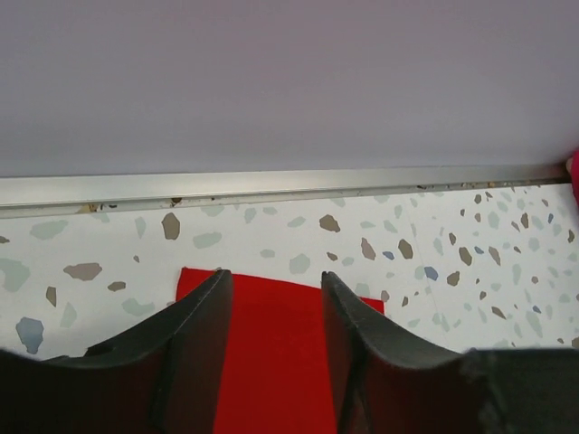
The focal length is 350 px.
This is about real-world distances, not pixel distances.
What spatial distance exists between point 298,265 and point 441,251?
0.15 meters

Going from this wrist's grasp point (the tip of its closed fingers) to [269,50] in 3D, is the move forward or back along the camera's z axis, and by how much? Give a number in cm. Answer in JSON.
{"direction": "forward", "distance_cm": 3.6}

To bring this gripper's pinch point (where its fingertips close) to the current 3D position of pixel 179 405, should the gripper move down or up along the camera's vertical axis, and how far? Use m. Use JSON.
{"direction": "down", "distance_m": 0.017}

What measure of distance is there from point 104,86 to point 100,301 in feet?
0.43

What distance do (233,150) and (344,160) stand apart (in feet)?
0.36

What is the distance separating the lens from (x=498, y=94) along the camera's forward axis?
0.902 feet

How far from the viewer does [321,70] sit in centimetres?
20.6

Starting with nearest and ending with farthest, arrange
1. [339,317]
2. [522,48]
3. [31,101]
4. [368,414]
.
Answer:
[368,414]
[339,317]
[31,101]
[522,48]

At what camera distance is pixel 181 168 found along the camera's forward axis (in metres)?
0.28

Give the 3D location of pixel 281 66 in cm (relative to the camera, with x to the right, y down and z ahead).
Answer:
(-0.8, -8.6, 19.8)

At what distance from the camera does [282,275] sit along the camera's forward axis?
271mm

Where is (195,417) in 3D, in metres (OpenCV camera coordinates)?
(-0.026, 0.052, 0.092)

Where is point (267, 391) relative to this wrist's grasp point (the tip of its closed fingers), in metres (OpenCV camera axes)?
(-0.010, 0.089, 0.084)

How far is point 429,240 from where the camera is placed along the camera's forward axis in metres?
0.34

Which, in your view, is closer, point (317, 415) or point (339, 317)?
point (339, 317)

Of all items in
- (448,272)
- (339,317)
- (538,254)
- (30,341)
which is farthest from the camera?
(538,254)

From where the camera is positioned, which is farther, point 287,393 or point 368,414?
point 287,393

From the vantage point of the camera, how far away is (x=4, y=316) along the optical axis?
0.20 metres

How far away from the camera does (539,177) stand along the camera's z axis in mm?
442

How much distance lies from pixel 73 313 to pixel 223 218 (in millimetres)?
115

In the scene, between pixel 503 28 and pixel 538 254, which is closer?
pixel 503 28

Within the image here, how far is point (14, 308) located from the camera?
0.20 m

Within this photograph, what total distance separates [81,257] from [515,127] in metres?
0.39

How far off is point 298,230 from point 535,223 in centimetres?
29.3

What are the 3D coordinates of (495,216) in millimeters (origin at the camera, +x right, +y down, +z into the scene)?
(217, -4, 380)

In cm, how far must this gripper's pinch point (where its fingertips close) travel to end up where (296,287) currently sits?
12.4

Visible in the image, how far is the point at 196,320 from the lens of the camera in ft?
0.30
